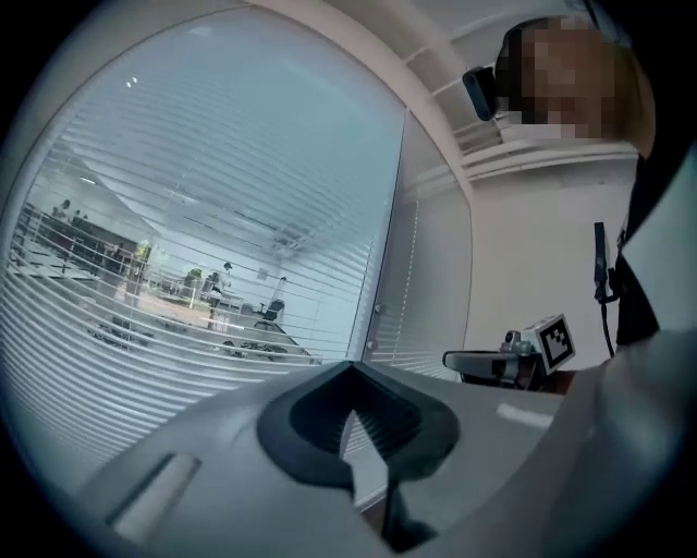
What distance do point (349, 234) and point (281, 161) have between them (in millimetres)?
264

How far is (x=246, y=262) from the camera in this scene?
30.2 centimetres

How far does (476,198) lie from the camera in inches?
62.39

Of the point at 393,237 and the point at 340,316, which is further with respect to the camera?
the point at 393,237

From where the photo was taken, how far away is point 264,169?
310mm

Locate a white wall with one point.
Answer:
[533,251]

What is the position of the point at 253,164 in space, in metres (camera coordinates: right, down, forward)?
(-0.219, -0.255, 0.293)

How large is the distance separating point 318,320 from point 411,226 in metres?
0.553

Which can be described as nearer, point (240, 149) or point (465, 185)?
point (240, 149)

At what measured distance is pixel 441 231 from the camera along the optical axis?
894mm

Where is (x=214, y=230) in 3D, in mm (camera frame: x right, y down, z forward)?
(-265, -91, 258)

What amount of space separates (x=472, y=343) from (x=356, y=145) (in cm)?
163.8

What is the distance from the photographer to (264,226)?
0.324 metres

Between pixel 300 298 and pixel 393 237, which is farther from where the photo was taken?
pixel 393 237

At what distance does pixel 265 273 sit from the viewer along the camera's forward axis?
0.327m

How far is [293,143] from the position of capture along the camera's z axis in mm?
349

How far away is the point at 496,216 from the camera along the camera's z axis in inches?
55.55

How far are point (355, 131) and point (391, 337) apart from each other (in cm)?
77.9
